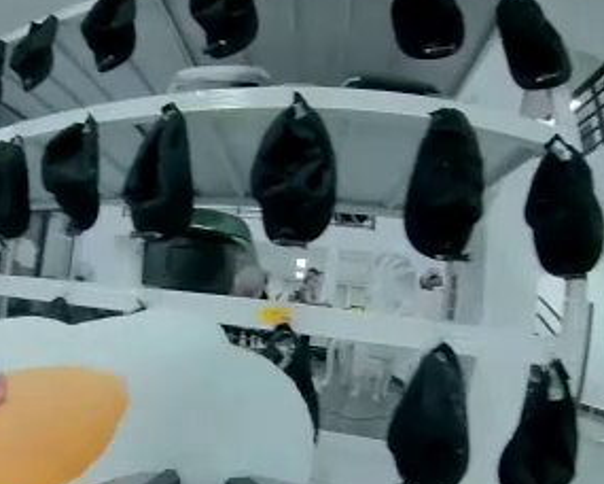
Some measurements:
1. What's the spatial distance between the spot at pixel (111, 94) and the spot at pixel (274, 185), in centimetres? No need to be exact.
Around 111 cm.
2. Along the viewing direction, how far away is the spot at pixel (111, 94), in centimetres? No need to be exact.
Around 117 cm.
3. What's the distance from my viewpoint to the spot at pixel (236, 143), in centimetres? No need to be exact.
Around 78 cm.
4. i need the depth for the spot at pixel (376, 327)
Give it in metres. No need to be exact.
Around 0.53 m.
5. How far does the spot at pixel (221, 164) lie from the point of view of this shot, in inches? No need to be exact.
Around 36 in.
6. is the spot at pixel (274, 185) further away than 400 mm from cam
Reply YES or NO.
YES.
